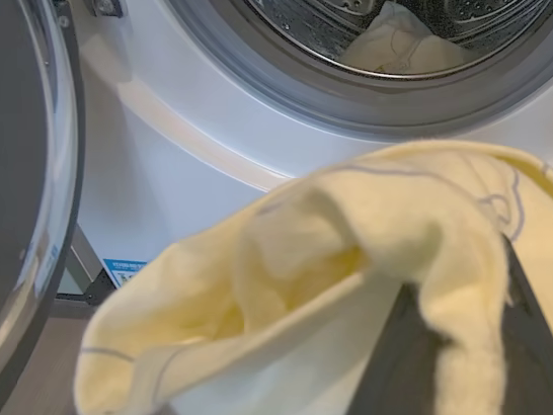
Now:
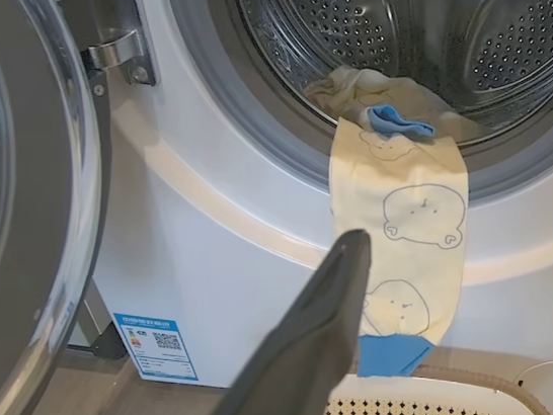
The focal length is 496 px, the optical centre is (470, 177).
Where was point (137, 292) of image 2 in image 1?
[125, 235]
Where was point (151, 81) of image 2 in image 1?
[117, 13]
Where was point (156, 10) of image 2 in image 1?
out of view
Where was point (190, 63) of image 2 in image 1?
out of view
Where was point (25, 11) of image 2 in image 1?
out of view
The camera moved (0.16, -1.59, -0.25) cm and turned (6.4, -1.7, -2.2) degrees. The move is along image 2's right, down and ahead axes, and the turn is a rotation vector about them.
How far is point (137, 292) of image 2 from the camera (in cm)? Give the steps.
Match in image 1: (125, 235)
Lens distortion: too large to triangulate
Depth: about 47.8 cm
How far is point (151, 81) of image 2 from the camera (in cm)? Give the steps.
Match in image 1: (117, 13)
Lens distortion: too large to triangulate
Depth: about 36.4 cm
